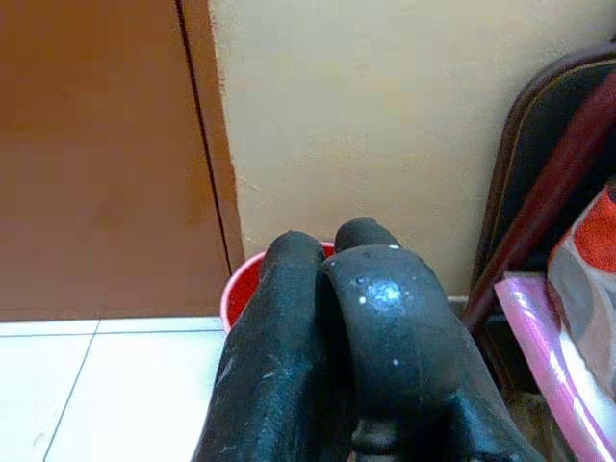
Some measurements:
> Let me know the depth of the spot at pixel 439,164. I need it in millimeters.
606 millimeters
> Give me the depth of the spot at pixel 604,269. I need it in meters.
0.451 meters
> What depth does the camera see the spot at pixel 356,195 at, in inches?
25.6 inches
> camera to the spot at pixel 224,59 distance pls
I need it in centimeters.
50.3 centimeters
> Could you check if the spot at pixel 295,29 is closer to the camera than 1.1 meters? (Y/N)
Y
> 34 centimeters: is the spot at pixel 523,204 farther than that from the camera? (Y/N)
Y
